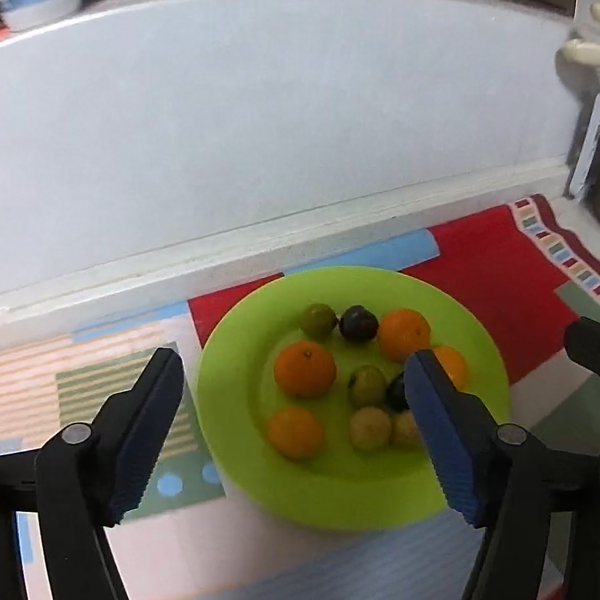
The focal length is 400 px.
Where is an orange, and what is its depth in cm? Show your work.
Position in the image: (303, 369)
Edge pixels: (273, 369), (335, 369)
Span in pixels = 335 - 273 = 62 px
Real span ~ 4.0 cm
Distance = focal length * real span / span in pixels = 400 * 4.0 / 62 = 25.8 cm
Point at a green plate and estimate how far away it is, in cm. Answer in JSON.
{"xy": [347, 488], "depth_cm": 20.4}
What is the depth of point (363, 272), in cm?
33.8
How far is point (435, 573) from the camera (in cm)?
16.4
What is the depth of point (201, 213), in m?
0.302
